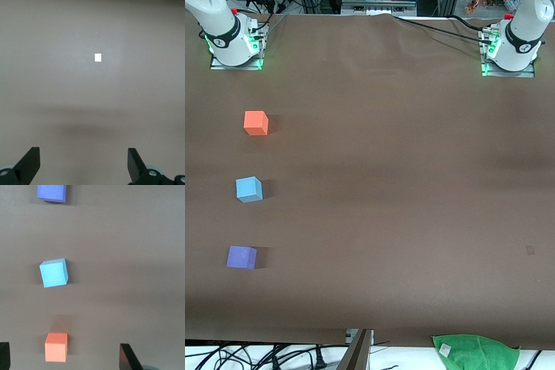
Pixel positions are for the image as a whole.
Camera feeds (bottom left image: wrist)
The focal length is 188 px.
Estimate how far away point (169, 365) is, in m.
0.63
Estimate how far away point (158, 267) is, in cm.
53.5
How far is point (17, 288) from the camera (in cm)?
56.2
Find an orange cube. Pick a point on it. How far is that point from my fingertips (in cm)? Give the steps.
Where the fingertips would meet: pixel (66, 347), depth ≈ 16.4 cm
Orange cube: pixel (56, 347), depth ≈ 54.8 cm
Forward = object depth - fingertip depth = 54.8 - 16.4 = 38.4 cm
Right of the fingertips ≈ -5.6 cm
Down from the fingertips ≈ 14.0 cm
Straight-line distance = √(forward² + right² + down²) = √(38.4² + (-5.6)² + 14.0²) = 41.3 cm
